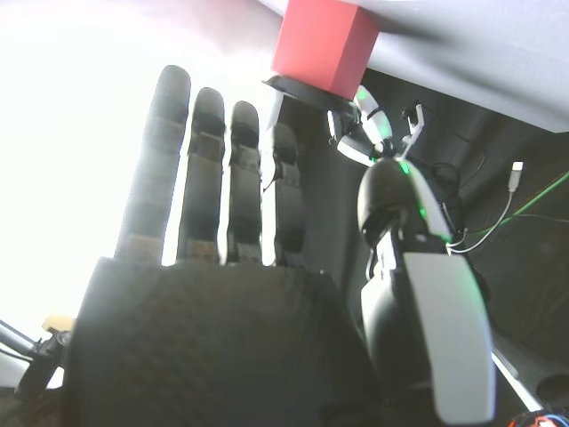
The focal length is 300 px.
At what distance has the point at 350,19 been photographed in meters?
0.367

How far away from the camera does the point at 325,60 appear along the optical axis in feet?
1.279

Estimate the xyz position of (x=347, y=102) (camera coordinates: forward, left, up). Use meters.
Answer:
(0.423, -0.077, 0.189)

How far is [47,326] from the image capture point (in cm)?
33.5

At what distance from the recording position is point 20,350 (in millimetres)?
348

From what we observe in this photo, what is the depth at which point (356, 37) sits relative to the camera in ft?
1.271

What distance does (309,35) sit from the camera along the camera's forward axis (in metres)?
0.392

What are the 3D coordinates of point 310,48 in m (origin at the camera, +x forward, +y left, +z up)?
(0.395, -0.023, 0.251)

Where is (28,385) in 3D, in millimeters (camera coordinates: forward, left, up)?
(337, 316, -179)

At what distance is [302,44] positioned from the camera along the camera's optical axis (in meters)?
0.397

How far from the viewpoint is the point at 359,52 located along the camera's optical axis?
1.338 feet

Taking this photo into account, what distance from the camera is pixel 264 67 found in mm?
661
